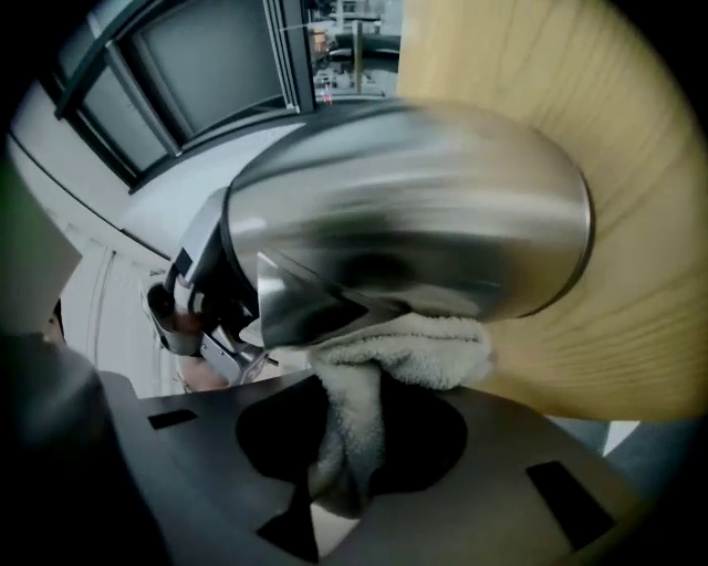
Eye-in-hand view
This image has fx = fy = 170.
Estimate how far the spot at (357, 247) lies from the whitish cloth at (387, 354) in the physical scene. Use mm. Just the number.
50

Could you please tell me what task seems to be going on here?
The gripper seems to be wiping a shiny metal kettle with a cloth.

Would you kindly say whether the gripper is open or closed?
Closed on something

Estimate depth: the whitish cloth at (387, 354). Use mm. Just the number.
74

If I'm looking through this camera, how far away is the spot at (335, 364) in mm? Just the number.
81

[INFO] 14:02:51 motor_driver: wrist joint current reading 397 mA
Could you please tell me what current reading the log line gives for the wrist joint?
The log line gives a wrist joint current reading of 397 mA.

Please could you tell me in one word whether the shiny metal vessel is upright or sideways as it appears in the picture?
Sideways

